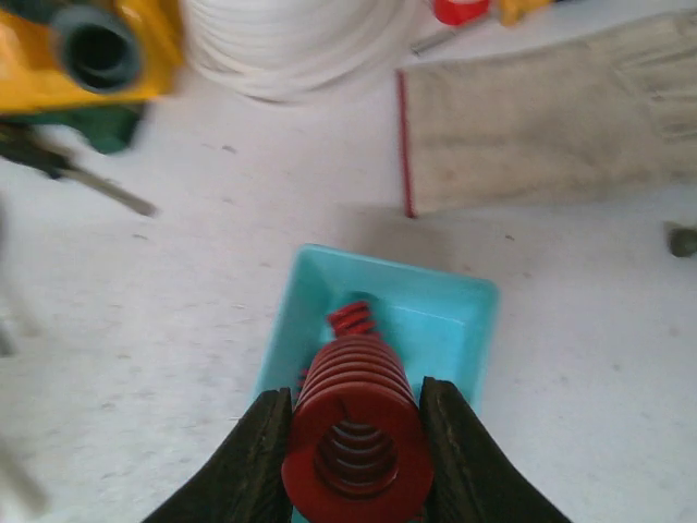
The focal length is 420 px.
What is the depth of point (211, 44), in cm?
32.1
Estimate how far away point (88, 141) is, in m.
0.353
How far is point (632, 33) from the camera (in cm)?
30.1
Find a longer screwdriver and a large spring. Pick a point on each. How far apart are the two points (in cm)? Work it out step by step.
Longer screwdriver: pixel (20, 147), depth ~ 35.5 cm
Large spring: pixel (356, 465), depth ~ 9.0 cm
Difference in the image plane ~ 31.2 cm
Depth difference = 35.5 - 9.0 = 26.5 cm
Straight-line distance = sqrt(difference in the image plane**2 + depth difference**2) = sqrt(31.2**2 + 26.5**2) = 40.9 cm
